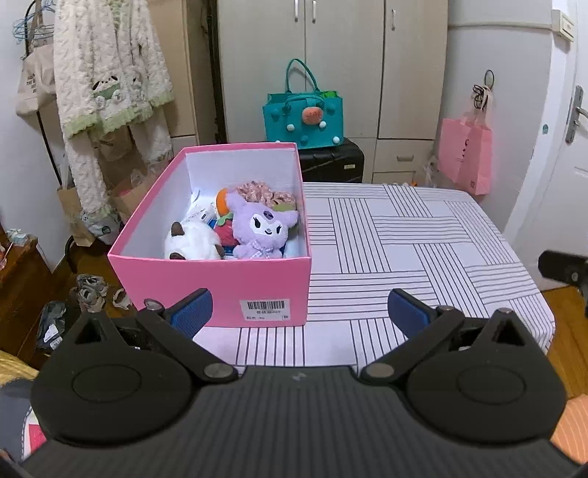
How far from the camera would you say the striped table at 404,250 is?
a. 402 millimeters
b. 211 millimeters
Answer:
a.
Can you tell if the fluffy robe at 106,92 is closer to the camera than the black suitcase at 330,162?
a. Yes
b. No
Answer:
a.
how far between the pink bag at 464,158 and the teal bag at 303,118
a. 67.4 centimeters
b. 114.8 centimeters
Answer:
a.
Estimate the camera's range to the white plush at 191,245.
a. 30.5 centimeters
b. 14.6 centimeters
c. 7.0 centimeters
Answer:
a.
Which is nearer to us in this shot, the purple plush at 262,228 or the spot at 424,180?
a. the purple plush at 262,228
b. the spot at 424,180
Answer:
a.
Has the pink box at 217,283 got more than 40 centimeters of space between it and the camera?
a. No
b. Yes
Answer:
a.
